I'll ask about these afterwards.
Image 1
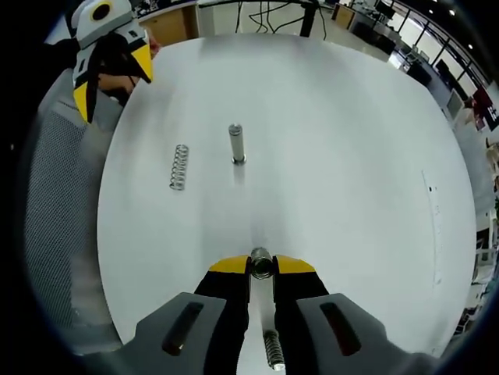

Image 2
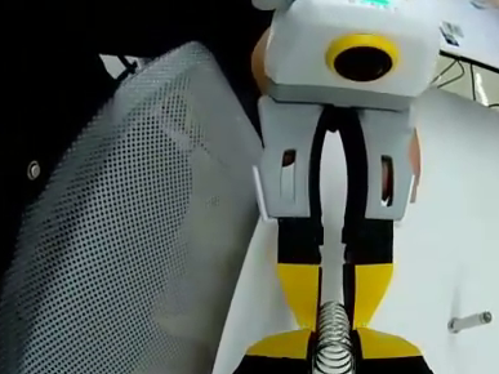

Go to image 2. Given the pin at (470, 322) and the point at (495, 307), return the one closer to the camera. the pin at (470, 322)
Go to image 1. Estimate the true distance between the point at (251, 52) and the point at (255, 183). around 295 millimetres
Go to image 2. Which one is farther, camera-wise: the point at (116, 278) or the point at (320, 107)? the point at (116, 278)
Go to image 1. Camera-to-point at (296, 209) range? around 170 millimetres
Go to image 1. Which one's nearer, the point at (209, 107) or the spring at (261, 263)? the spring at (261, 263)
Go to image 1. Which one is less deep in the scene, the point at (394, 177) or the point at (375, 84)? the point at (394, 177)
